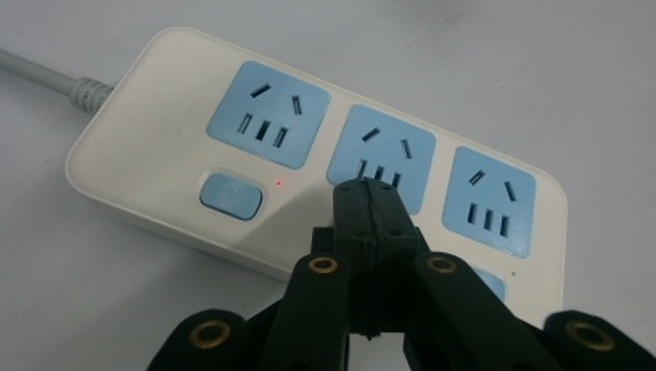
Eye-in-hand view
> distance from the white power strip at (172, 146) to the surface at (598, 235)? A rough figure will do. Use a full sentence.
The distance from the white power strip at (172, 146) to the surface at (598, 235) is 0.19 metres.
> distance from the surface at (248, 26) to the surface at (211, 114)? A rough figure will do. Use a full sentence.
The distance from the surface at (248, 26) to the surface at (211, 114) is 0.08 metres.
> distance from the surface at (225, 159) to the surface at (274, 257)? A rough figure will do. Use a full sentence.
The distance from the surface at (225, 159) to the surface at (274, 257) is 0.04 metres.
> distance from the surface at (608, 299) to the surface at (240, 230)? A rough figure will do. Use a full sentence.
The distance from the surface at (608, 299) to the surface at (240, 230) is 0.16 metres.
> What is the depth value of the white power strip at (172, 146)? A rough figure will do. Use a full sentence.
The white power strip at (172, 146) has a depth from the camera of 0.11 metres.
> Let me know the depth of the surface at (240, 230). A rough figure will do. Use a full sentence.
The scene depth at the surface at (240, 230) is 0.11 metres.
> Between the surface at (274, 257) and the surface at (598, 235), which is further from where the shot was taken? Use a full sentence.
Ranking the surface at (598, 235) and the surface at (274, 257) by depth, the farther comes out as the surface at (598, 235).
